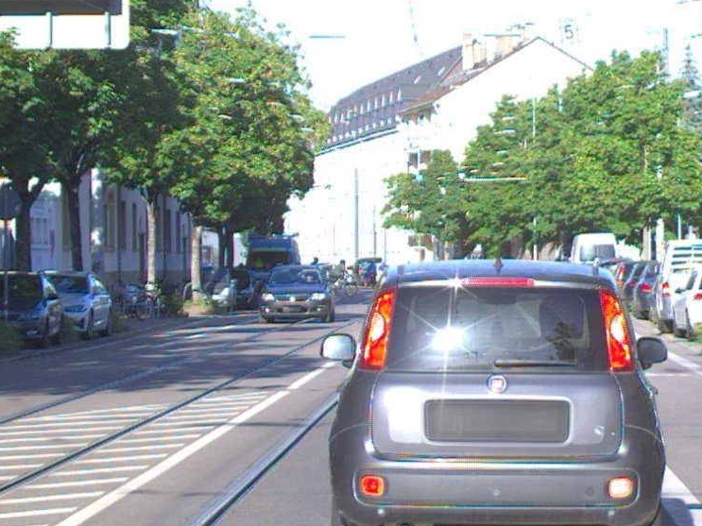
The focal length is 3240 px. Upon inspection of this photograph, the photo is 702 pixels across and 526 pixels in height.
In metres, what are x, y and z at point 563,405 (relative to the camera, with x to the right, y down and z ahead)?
(0.97, 0.65, 14.71)

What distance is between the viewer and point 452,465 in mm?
14732

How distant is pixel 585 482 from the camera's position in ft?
48.3

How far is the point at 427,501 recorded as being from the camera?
14.7 metres

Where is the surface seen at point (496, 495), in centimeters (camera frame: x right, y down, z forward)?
(66, 105, 1466)

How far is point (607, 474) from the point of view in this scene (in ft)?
48.0

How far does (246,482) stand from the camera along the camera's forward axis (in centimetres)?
2199

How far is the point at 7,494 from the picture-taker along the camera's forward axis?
2118cm

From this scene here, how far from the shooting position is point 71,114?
66405 mm

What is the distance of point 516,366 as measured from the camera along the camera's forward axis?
48.4ft

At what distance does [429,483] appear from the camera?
14.6 meters

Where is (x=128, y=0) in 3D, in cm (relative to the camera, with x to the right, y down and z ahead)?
(-387, -457, 5687)
